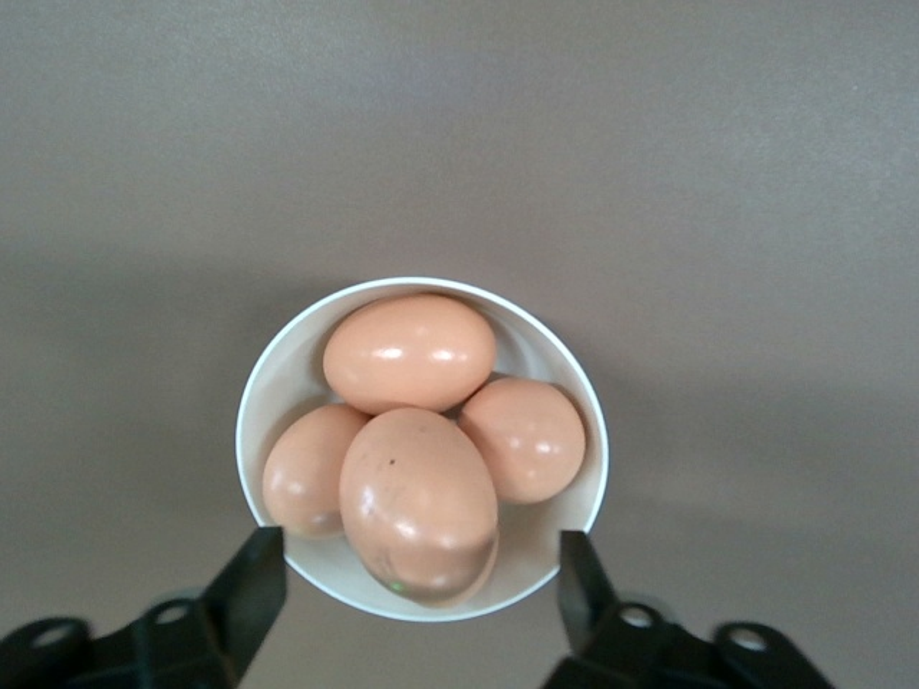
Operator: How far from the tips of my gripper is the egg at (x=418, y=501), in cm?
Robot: 2.8
